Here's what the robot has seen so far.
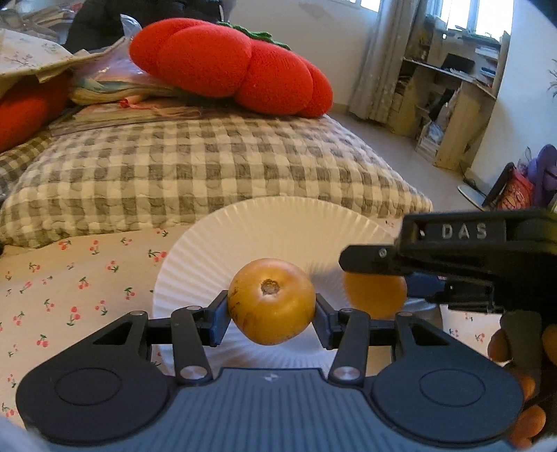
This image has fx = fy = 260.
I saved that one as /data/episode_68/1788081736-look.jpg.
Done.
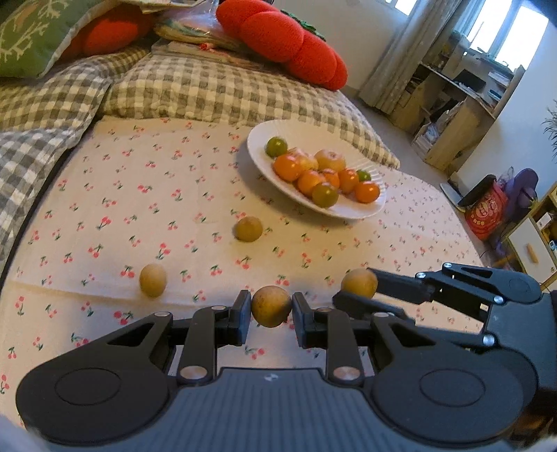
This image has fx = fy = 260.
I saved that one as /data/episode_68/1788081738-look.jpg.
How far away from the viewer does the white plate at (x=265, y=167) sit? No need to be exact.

306 millimetres

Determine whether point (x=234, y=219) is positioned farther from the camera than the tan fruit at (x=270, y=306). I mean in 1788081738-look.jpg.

yes

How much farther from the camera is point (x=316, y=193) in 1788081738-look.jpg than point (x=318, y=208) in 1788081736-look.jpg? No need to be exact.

49 millimetres

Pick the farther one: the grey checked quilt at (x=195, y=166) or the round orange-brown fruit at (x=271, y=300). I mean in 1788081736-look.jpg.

the grey checked quilt

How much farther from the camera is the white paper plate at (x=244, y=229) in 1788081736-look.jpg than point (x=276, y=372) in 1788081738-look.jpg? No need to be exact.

161 millimetres

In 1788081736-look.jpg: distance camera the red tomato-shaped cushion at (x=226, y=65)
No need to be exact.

275 millimetres

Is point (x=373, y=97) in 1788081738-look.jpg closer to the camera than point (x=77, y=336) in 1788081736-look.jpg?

no

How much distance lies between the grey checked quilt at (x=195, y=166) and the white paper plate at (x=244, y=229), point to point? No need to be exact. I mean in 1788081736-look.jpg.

91 millimetres

